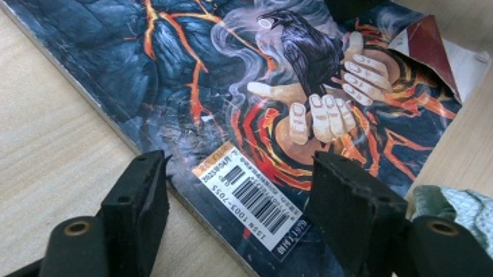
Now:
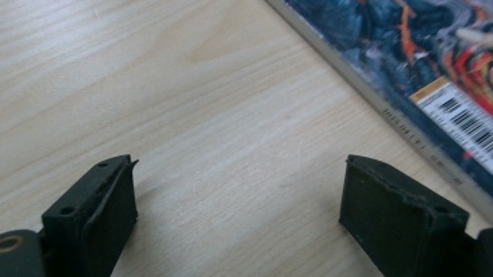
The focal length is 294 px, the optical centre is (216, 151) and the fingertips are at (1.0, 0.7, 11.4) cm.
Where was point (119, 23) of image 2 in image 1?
out of view
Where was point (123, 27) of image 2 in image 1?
out of view
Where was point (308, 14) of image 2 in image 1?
[86, 77]
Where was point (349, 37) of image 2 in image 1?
[131, 103]
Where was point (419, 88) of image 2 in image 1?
[203, 159]
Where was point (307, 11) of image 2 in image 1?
[85, 74]
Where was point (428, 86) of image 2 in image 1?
[212, 155]
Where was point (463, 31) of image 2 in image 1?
[253, 85]
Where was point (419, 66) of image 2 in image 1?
[204, 132]
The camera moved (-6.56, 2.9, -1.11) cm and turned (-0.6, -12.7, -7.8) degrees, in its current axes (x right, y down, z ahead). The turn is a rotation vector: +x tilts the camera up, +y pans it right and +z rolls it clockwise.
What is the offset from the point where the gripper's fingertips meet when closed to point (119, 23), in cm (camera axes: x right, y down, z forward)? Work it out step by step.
Match in image 1: out of view, so can't triangulate
Depth: about 14.5 cm
Right of the camera = (x - centre x) * depth / focal length = (119 - 216) * 14.5 / 294 = -4.8 cm
Down from the camera = (y - centre y) * depth / focal length = (23 - 151) * 14.5 / 294 = -6.3 cm
Offset = (right, down, depth) - fingertips = (-4.8, -6.3, 14.5) - (1.0, 0.7, 11.4) = (-5.8, -7.0, 3.1) cm
Would closing now pinch that exact spot? no
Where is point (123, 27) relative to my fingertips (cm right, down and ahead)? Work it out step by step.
Match in image 1: out of view, so can't triangulate
Depth: about 14.4 cm
Right of the camera = (x - centre x) * depth / focal length = (123 - 216) * 14.4 / 294 = -4.6 cm
Down from the camera = (y - centre y) * depth / focal length = (27 - 151) * 14.4 / 294 = -6.1 cm
Offset = (right, down, depth) - fingertips = (-4.6, -6.1, 14.4) - (1.0, 0.7, 11.4) = (-5.6, -6.8, 3.0) cm
Would closing now pinch that exact spot? no
